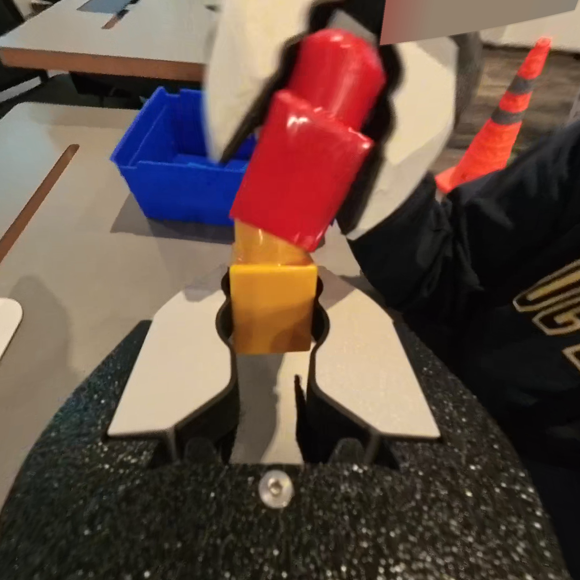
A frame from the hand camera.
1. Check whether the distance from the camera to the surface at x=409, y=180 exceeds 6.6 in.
no
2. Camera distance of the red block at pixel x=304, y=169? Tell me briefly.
Estimated at 3.2 in.
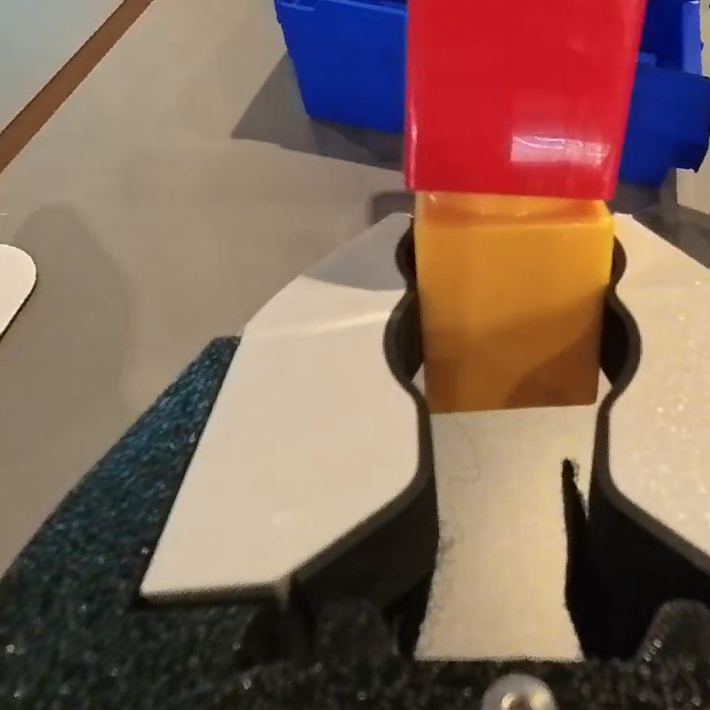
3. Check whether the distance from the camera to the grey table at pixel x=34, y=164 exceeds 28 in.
no
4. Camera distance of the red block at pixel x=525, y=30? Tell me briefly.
Estimated at 3.0 in.
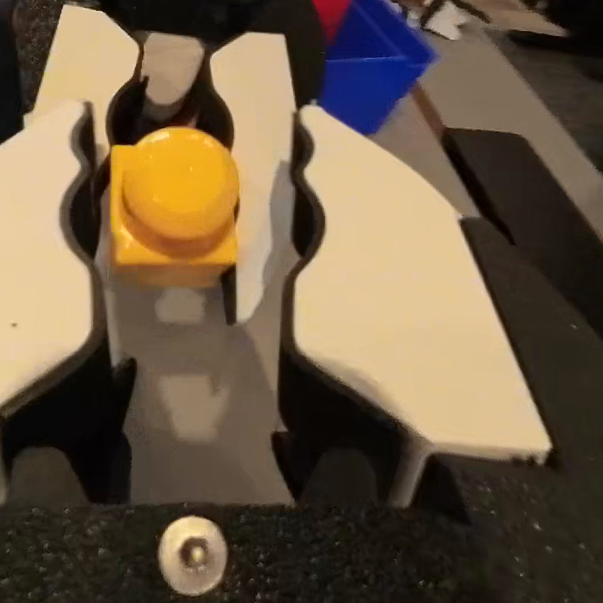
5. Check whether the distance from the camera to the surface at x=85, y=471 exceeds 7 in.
yes
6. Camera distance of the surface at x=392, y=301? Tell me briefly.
Estimated at 3.3 in.
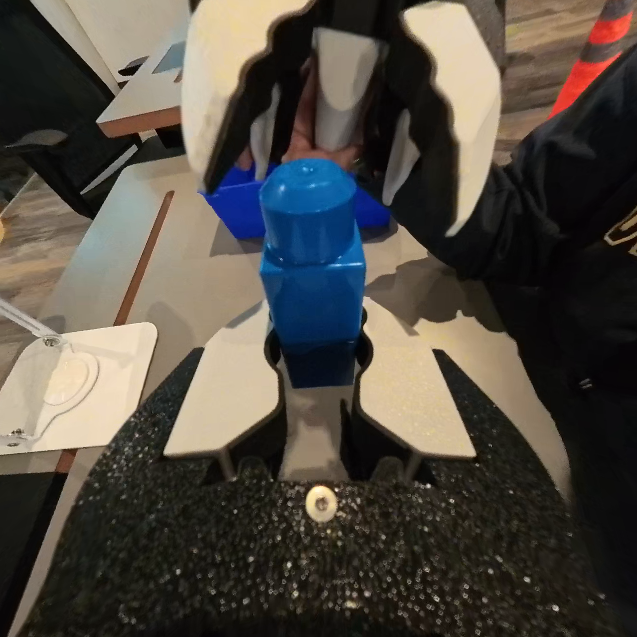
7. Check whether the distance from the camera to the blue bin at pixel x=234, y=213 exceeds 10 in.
yes
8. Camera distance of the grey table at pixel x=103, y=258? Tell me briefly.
Estimated at 19.8 in.
